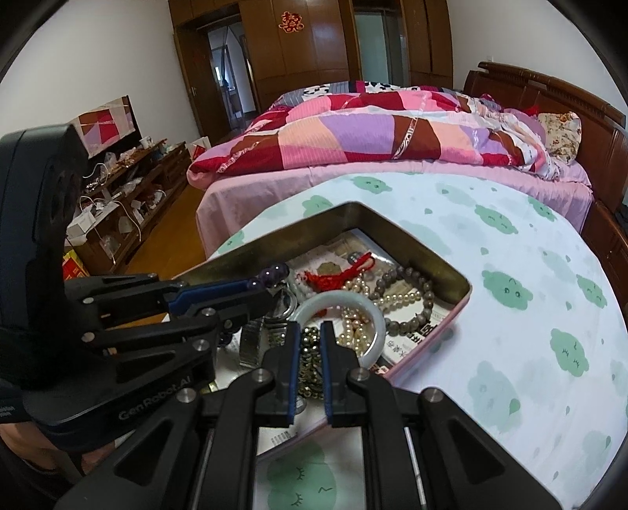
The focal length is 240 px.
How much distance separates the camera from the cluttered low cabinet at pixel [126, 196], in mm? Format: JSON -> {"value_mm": 1254}
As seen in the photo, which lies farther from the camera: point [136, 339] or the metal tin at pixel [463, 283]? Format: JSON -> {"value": "metal tin at pixel [463, 283]"}
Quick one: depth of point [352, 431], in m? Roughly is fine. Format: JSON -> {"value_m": 0.13}
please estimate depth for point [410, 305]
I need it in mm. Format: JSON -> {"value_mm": 192}
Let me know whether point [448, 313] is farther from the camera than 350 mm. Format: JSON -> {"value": false}
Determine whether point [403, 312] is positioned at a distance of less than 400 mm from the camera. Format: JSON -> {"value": true}
